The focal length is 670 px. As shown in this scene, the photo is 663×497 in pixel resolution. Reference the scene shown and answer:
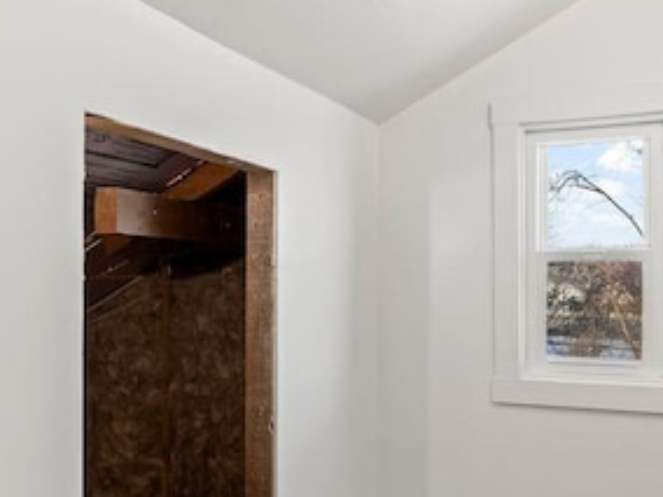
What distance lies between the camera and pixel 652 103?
2.32m

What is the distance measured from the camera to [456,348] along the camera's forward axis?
2.63 meters

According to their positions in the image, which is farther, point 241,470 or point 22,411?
point 241,470

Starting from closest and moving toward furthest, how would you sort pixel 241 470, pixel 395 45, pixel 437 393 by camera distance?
pixel 395 45 < pixel 437 393 < pixel 241 470

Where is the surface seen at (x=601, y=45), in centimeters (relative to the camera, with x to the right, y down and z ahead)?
(101, -75, 244)

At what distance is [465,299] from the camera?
8.62 feet

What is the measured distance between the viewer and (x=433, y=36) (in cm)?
226

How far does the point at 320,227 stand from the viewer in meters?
2.38

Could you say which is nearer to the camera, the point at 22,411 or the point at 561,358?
the point at 22,411

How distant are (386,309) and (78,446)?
5.09 ft

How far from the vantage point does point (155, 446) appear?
3.42 metres

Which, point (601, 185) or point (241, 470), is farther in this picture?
point (241, 470)

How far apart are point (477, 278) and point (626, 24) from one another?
109cm

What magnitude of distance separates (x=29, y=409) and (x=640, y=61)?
7.29 ft

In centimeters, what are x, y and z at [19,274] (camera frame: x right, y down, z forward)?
(-56, 5, 129)

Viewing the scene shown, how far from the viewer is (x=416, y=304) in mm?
2710

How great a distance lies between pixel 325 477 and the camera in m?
2.35

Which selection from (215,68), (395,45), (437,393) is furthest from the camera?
(437,393)

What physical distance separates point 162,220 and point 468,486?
5.15 ft

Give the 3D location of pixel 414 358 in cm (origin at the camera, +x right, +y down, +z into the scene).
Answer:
(35, 45, 271)

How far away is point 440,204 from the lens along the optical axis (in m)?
2.69

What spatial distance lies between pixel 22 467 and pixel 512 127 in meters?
2.00

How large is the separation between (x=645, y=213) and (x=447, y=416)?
3.61 feet
